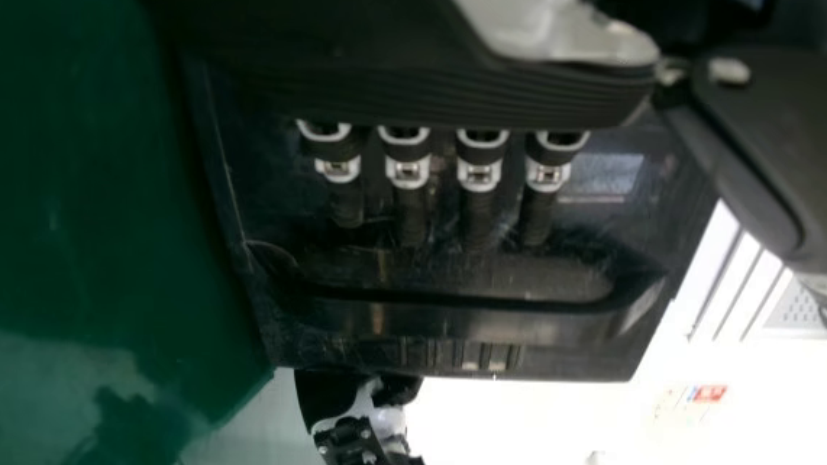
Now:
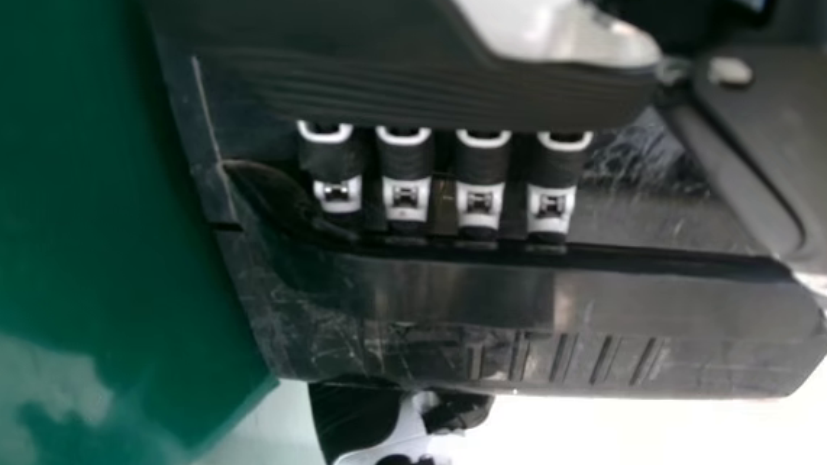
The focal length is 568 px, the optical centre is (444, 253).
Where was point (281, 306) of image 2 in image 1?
[280, 318]
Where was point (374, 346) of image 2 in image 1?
[338, 343]
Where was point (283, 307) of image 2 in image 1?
[281, 319]
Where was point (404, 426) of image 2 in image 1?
[359, 402]
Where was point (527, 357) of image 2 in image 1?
[434, 353]
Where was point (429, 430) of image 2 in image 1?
[376, 405]
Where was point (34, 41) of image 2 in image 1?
[150, 188]
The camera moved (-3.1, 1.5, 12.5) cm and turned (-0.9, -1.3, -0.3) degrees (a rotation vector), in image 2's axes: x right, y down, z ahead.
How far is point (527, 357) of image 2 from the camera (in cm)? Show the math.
Same point in image 1: (434, 353)
Lens distortion: small
Without the rotation = (434, 353) rotated by (0.9, 1.3, 0.3) degrees = (446, 344)
Disparity in x = 446 - 527 = -81 px
Pixels from centre = 446 - 444 = 2 px
Depth = (focal length * move right - pixels from centre * move ahead) / disparity = (568 * (-3.1) - 2 * 12.5) / (-81) = (-1760.8 - 25) / (-81) = -1785.8 / (-81) = 22.0 cm
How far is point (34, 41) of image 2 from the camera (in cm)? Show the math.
Same point in image 1: (150, 188)
Lens distortion: too large to triangulate
Depth by eye ≈ 9.9 cm
